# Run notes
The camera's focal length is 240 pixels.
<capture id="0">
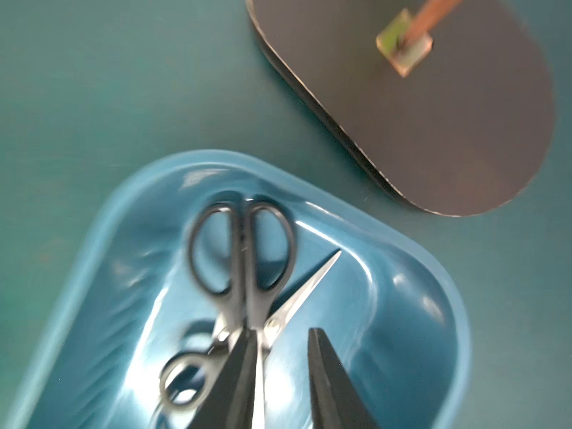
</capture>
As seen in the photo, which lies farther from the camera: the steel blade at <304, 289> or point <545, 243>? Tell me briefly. Point <545, 243>, I'd say.
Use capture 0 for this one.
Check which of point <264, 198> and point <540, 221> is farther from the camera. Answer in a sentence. The farther one is point <540, 221>.
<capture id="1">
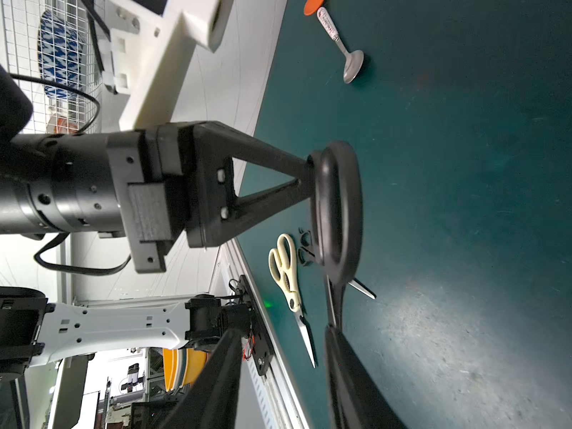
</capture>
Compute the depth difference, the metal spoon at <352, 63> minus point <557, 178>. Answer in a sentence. Depth difference is 163 millimetres.
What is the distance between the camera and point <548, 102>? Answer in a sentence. The camera is 175 millimetres from point <548, 102>.
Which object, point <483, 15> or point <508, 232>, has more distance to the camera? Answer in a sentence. Point <483, 15> is farther.
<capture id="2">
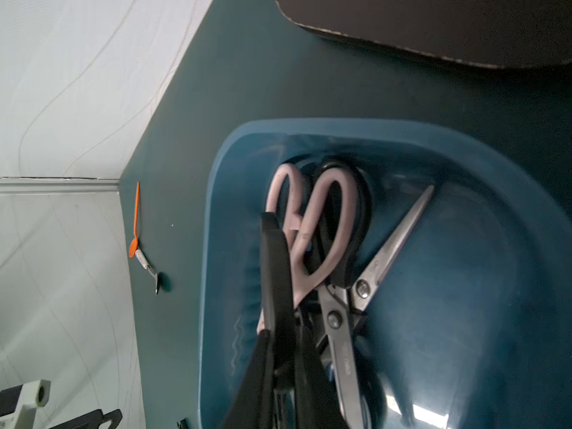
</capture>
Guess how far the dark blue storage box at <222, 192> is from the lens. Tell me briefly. Somewhere near 161 millimetres.
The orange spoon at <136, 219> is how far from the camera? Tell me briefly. Depth: 553 millimetres.
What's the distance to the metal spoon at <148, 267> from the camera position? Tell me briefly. Close to 485 millimetres.
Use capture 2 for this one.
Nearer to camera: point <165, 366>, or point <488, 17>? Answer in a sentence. Point <488, 17> sits closer.
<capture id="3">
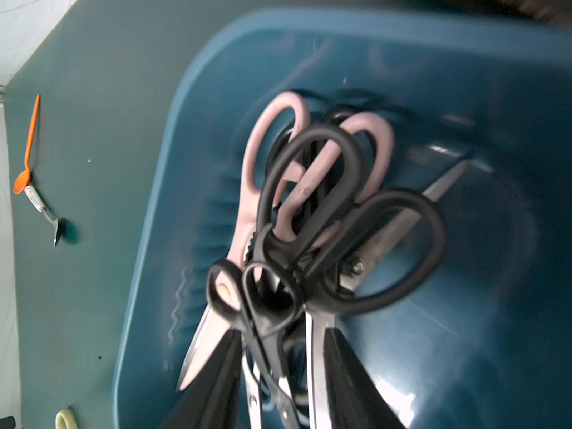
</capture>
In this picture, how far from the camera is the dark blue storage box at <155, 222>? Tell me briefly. About 125 millimetres from the camera.
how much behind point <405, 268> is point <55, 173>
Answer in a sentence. Point <55, 173> sits 244 millimetres further back.
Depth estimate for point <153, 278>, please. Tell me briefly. 138 millimetres, roughly.
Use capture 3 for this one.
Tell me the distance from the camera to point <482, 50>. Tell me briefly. About 58 millimetres.
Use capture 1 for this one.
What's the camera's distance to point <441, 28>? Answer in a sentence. The camera is 241 millimetres from point <441, 28>.
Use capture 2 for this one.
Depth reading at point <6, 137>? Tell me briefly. 440 millimetres or so.
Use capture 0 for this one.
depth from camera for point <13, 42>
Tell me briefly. Looks like 152 millimetres.
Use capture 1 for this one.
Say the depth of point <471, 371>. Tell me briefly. Close to 195 millimetres.
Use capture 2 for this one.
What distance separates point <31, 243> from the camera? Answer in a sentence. It's about 571 millimetres away.
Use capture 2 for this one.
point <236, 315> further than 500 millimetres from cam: No.
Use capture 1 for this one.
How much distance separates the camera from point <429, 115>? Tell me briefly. Maybe 243 millimetres.
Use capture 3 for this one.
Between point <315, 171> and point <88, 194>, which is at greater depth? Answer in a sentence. The farther one is point <88, 194>.
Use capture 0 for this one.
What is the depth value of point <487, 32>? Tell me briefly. Looks like 156 millimetres.
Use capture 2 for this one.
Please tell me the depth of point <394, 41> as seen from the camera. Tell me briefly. Around 112 millimetres.
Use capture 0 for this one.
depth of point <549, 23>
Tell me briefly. Approximately 180 millimetres.
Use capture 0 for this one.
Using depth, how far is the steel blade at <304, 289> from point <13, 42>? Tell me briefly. Straight line: 253 millimetres.
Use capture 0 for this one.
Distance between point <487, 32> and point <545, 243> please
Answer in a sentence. My estimate is 143 millimetres.
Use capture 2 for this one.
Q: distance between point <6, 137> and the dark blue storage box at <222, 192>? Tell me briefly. About 594 millimetres, straight-line.
